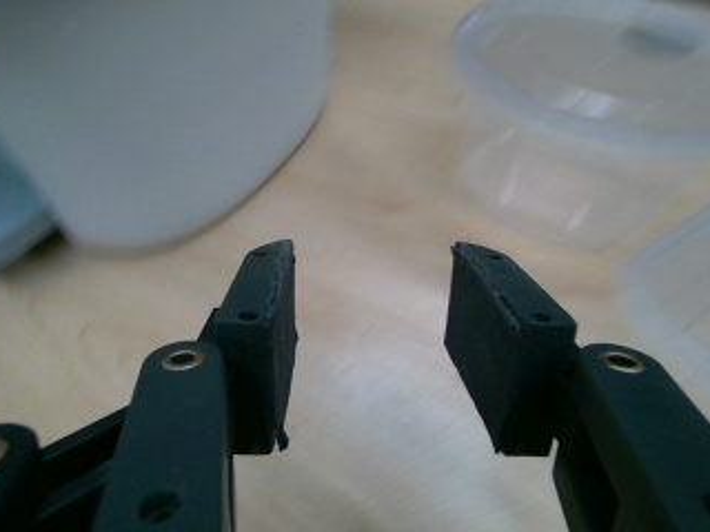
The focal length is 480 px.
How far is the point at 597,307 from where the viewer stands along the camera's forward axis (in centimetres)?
20.2

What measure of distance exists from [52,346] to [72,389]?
0.022 meters

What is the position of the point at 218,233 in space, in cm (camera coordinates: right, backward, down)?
(-6.3, -22.1, -1.5)

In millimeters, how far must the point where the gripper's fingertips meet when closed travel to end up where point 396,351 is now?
78

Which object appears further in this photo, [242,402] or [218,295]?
[218,295]

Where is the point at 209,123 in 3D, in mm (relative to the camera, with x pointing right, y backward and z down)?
(-57, -187, -56)

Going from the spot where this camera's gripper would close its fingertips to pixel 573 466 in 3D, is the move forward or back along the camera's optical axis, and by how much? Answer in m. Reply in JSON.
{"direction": "back", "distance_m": 0.042}

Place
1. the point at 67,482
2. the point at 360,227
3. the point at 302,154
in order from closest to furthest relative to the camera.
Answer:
the point at 67,482 < the point at 360,227 < the point at 302,154

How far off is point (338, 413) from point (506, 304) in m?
0.103

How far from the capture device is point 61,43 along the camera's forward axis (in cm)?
13.0

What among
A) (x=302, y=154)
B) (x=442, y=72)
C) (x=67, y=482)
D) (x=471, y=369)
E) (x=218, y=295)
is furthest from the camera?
(x=442, y=72)

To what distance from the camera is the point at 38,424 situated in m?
0.161

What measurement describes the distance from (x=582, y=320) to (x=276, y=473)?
133 millimetres

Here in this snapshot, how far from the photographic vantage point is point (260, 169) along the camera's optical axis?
231mm

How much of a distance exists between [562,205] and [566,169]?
31 millimetres

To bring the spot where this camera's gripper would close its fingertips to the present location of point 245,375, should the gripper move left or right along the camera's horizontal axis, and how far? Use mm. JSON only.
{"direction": "left", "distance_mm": 21}

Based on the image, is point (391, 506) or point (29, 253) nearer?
point (391, 506)

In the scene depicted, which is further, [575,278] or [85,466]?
[575,278]

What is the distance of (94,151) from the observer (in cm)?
16.0

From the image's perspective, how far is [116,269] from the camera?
0.205 m

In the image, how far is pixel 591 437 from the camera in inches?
2.56

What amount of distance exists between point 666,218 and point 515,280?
0.645ft

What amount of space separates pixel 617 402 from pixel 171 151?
167 millimetres

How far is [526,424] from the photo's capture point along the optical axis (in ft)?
0.263

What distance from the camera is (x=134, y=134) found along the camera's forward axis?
16.4 centimetres

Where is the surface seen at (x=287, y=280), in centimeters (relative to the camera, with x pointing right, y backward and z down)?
(-1.3, -9.3, 0.3)

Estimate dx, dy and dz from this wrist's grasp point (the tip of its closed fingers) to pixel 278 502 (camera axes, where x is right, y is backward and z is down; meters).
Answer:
(-0.028, -0.036, 0.067)
